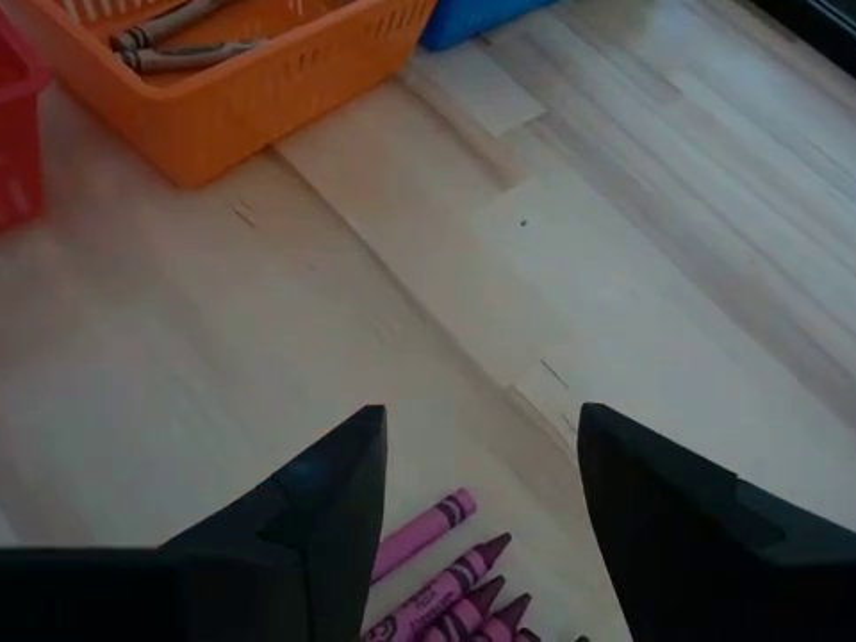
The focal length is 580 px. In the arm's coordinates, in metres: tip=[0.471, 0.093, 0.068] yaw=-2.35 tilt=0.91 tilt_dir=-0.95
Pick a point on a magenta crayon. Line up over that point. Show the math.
Magenta crayon: at (416, 614)
Going straight down, the gripper lands at: (413, 513)
Error right in the picture ≈ 0.001 m
Error up in the picture ≈ -0.028 m
Picture right, in the arm's axes = (cos(yaw), sin(yaw)) = (cos(-2.35), sin(-2.35)) = (-0.703, -0.711)
Picture up, in the arm's axes = (-sin(yaw), cos(yaw)) = (0.711, -0.703)
Move = error right * picture right + error up * picture up = 0.001 * (-0.703, -0.711) + (-0.028) * (0.711, -0.703) = (-0.021, 0.019) m
Goal = tip + move = (0.471, 0.093) + (-0.021, 0.019) = (0.450, 0.112) m
Length of the move = sqrt((-0.021)^2 + 0.019^2) = 0.028 m
Lined up already (within 0.02 m)? 0.028 >= 0.02, so no
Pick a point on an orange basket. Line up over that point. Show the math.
Orange basket: at (205, 116)
Going straight down, the gripper lands at: (413, 513)
Error right in the picture ≈ -0.076 m
Error up in the picture ≈ 0.109 m
Picture right, in the arm's axes = (cos(yaw), sin(yaw)) = (cos(-2.35), sin(-2.35)) = (-0.703, -0.711)
Picture up, in the arm's axes = (-sin(yaw), cos(yaw)) = (0.711, -0.703)
Move = error right * picture right + error up * picture up = -0.076 * (-0.703, -0.711) + 0.109 * (0.711, -0.703) = (0.131, -0.023) m
Goal = tip + move = (0.471, 0.093) + (0.131, -0.023) = (0.602, 0.070) m
Length of the move = sqrt(0.131^2 + (-0.023)^2) = 0.133 m
Lined up already (within 0.02 m)? 0.133 >= 0.02, so no
